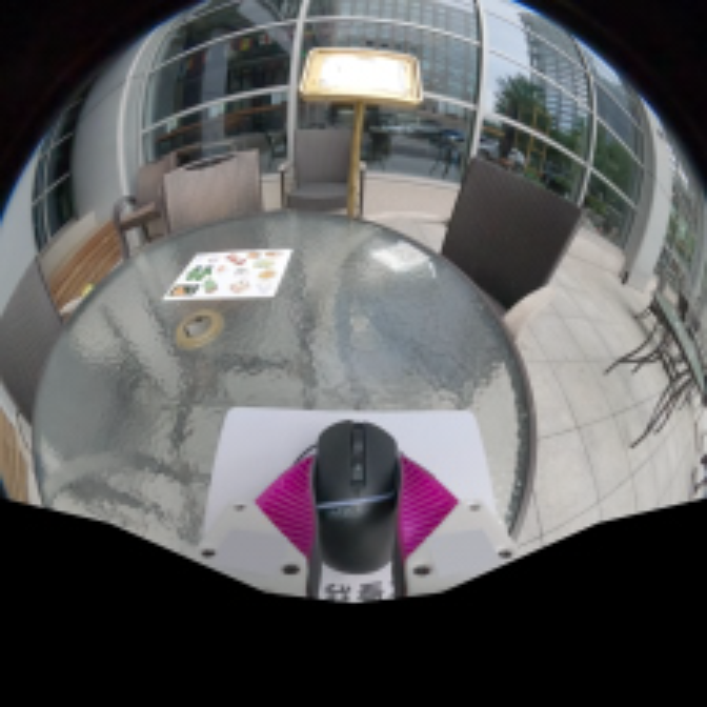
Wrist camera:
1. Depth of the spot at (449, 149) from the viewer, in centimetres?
212.0 centimetres
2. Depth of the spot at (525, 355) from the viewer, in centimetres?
141.3 centimetres
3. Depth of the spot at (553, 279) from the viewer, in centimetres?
211.8 centimetres
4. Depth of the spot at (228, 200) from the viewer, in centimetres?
106.8 centimetres
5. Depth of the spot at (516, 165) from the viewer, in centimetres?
210.7 centimetres
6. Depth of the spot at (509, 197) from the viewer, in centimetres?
78.3 centimetres
